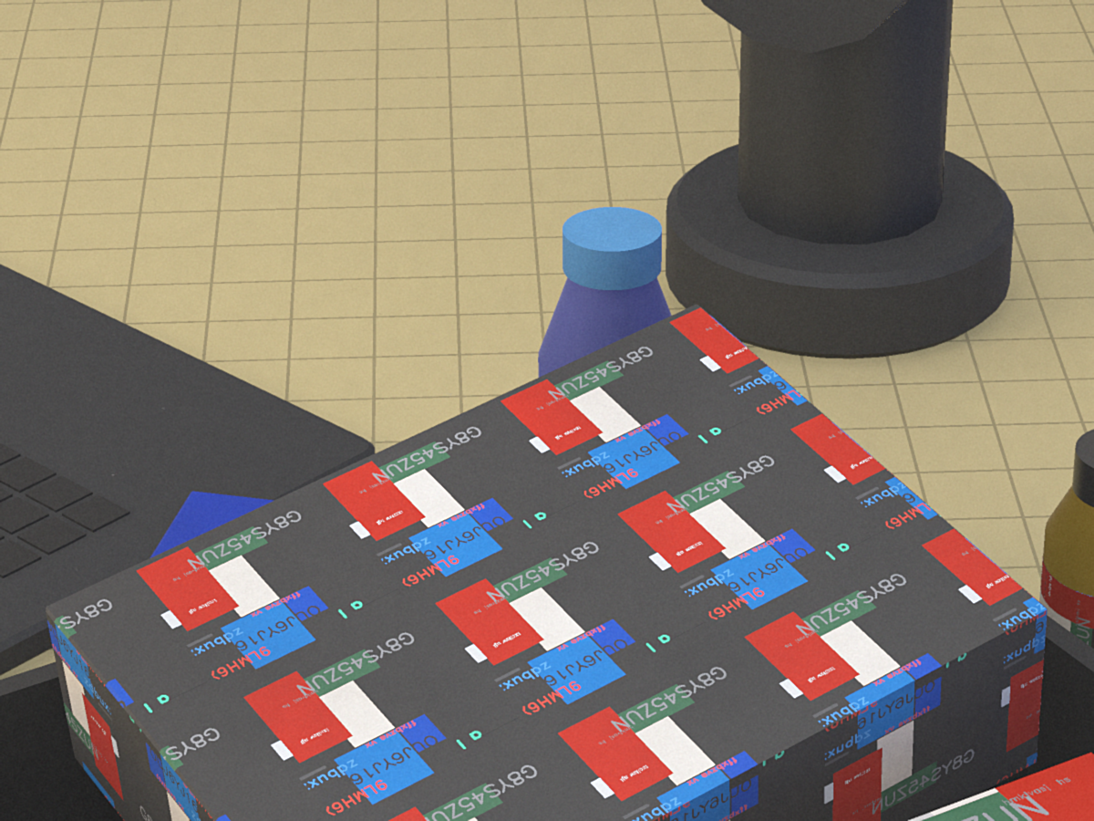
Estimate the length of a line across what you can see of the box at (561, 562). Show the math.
Real span ≈ 22.5 cm
Edges: (141, 562), (993, 562)
Apparent span = 993 − 141 = 852 px
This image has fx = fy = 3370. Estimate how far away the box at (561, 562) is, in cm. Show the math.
Depth = focal length × real span / apparent span = 3370 × 22.5 / 852 = 89.0 cm
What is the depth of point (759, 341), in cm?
124.0
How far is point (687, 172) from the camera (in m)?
1.30
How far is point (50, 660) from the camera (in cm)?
107.1
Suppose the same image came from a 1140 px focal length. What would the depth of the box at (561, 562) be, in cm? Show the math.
Depth = focal length × real span / apparent span = 1140 × 22.5 / 852 = 30.1 cm
